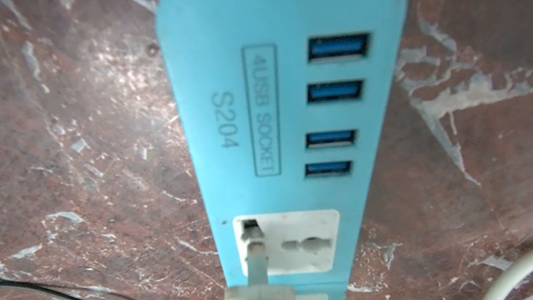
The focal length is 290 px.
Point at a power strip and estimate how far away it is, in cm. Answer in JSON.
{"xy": [282, 16], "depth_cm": 5.7}
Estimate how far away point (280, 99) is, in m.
0.067
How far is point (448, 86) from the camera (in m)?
0.100
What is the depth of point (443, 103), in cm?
10.4
